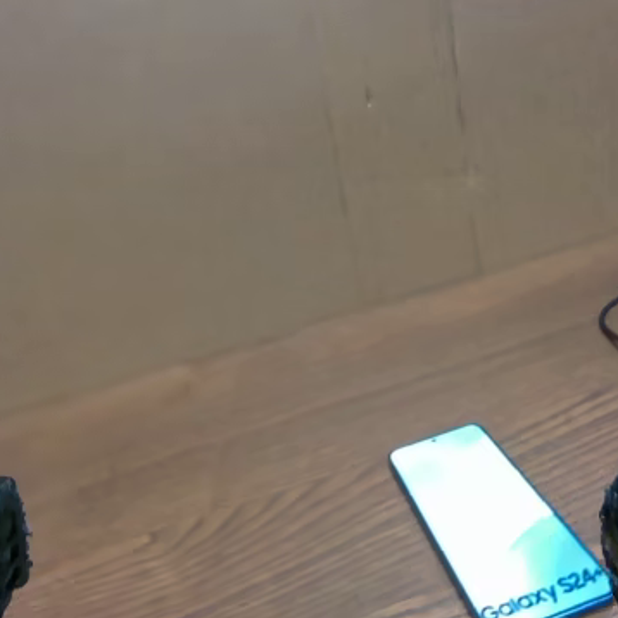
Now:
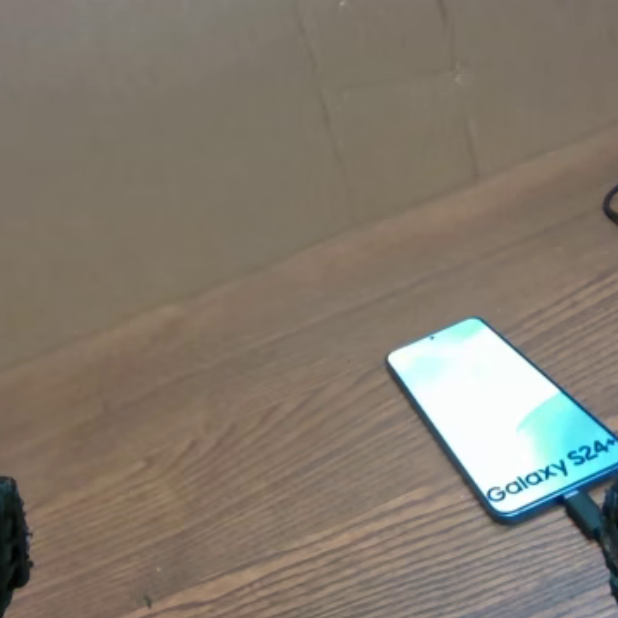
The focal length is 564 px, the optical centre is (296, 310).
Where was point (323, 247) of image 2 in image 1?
[331, 326]
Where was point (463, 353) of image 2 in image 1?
[462, 460]
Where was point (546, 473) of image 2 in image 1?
[537, 598]
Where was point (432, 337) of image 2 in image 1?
[434, 439]
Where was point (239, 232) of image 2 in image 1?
[252, 304]
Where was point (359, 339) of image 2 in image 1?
[364, 430]
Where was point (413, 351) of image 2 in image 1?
[415, 451]
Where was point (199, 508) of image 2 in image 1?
[203, 593]
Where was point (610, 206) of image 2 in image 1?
[605, 321]
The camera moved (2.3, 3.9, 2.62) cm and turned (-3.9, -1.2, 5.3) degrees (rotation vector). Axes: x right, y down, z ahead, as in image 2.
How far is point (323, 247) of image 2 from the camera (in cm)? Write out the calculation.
Match in image 1: (331, 326)
Lens distortion: small
Corrected for the turn = (331, 326) rotated by (3.9, 1.2, -5.3) degrees = (342, 284)
Shift in y = 284 - 247 = 37 px
Pixels from centre = 284 - 310 = -26 px
Depth = (focal length · move down - pixels from centre · move ahead) / shift = (564 · 3.9 - (-26) · 2.62) / 37 = (2199.6 - (-68.12)) / 37 = 2267.72 / 37 = 61.3 cm
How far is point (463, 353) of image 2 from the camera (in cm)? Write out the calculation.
Match in image 1: (462, 460)
Lens distortion: small
Corrected for the turn = (462, 460) rotated by (3.9, 1.2, -5.3) degrees = (484, 404)
Shift in y = 404 - 353 = 51 px
Pixels from centre = 404 - 310 = 94 px
Depth = (focal length · move down - pixels from centre · move ahead) / shift = (564 · 3.9 - 94 · 2.62) / 51 = (2199.6 - 246.28) / 51 = 1953.32 / 51 = 38.3 cm
